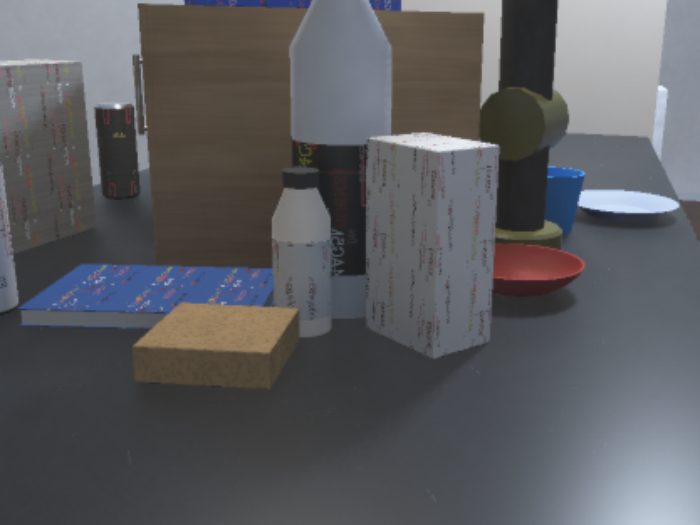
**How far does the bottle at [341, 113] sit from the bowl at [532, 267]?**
295 mm.

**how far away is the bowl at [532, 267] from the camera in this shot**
880 mm.

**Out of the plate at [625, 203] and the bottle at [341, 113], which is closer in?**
The bottle.

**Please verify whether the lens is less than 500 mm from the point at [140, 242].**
No.

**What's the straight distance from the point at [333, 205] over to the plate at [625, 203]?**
644 mm.

